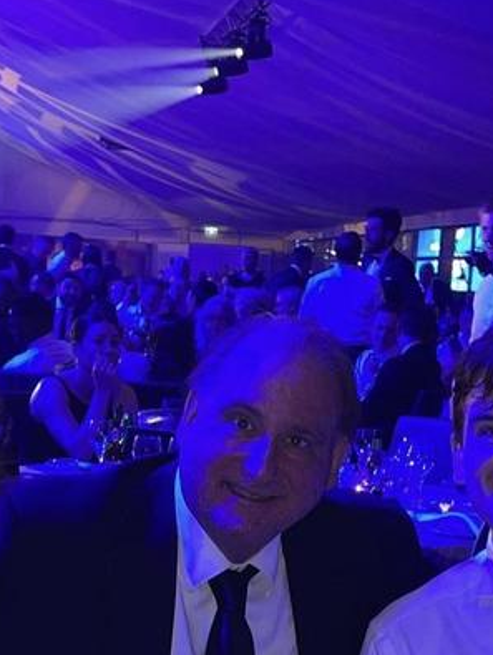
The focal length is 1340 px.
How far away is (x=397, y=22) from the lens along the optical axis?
298 inches

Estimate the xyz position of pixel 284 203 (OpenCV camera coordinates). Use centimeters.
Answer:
(54, -178, 1978)

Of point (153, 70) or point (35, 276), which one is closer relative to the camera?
point (35, 276)

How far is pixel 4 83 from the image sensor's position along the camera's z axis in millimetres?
15801

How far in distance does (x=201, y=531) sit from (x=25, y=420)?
3525mm

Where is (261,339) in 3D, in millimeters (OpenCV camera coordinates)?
(21, 18, 1955)

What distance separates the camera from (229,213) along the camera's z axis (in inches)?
918

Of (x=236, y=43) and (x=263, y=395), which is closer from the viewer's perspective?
(x=263, y=395)

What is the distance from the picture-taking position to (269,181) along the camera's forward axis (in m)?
17.8

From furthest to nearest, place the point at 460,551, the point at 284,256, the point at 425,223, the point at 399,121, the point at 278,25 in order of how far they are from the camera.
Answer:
the point at 284,256 → the point at 425,223 → the point at 399,121 → the point at 278,25 → the point at 460,551

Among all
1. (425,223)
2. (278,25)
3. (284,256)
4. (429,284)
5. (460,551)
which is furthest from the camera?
(284,256)

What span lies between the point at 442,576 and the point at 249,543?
267 mm

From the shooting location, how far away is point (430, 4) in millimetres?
6871

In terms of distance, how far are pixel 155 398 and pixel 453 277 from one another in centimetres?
1190

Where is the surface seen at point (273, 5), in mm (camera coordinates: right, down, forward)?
(155, -1948, 8447)

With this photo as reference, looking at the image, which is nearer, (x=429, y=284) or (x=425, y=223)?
(x=429, y=284)

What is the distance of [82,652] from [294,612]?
0.31 metres

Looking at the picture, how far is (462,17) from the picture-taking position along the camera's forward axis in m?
7.03

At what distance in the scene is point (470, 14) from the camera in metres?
6.91

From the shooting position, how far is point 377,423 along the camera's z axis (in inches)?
242

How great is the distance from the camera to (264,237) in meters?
27.5

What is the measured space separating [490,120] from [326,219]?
11262mm

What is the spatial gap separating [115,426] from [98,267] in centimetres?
573
